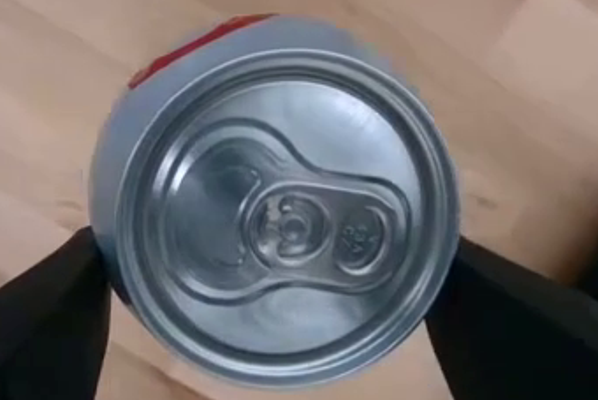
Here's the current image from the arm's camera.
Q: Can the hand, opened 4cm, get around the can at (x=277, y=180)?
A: no
